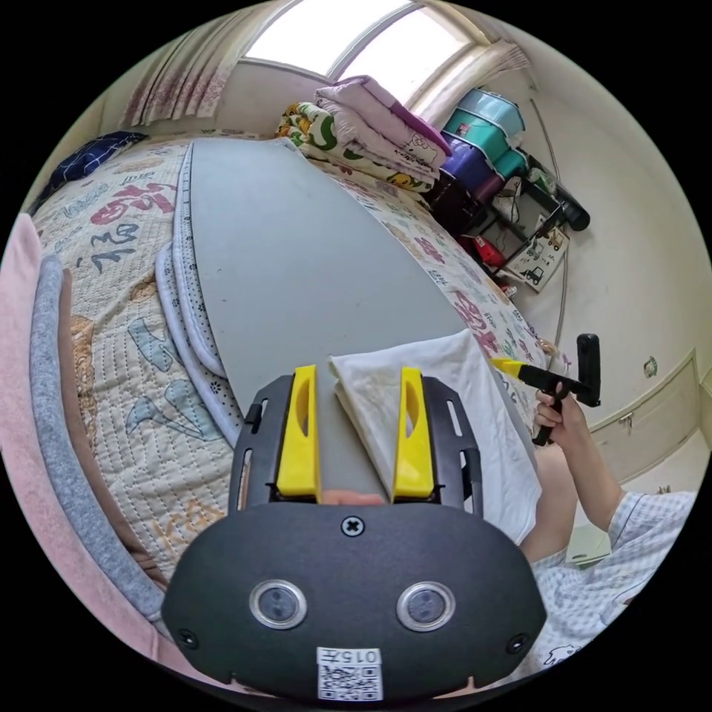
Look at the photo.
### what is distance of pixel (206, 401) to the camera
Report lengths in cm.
Somewhere near 16.3 cm.

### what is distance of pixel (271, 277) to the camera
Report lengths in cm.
Somewhere near 24.3 cm.

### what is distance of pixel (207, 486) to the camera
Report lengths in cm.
Somewhere near 13.2 cm.

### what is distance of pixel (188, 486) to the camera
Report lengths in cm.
Somewhere near 12.3 cm.

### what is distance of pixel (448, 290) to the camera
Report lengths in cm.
Somewhere near 57.9 cm.

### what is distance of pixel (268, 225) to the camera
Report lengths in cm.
Somewhere near 29.5 cm.

